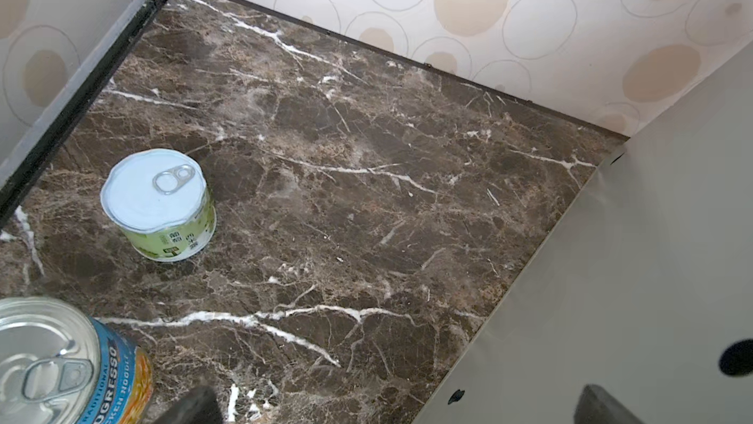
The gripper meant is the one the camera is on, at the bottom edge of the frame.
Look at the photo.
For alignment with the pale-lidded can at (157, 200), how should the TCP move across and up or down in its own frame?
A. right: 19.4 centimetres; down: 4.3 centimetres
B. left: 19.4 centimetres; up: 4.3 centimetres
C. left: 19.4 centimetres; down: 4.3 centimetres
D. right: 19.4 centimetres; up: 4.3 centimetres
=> C
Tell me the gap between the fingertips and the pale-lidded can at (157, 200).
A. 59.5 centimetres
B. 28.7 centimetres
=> B
